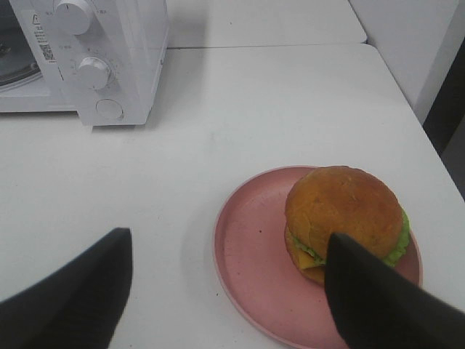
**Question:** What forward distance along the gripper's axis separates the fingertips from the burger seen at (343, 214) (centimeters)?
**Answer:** About 12.7 centimeters.

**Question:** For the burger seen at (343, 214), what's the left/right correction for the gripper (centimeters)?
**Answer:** Close to 8.2 centimeters right.

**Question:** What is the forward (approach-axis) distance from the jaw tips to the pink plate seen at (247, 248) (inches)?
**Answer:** 8.7 inches from the fingertips.

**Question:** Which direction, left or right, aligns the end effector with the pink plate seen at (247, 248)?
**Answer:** Should be right.

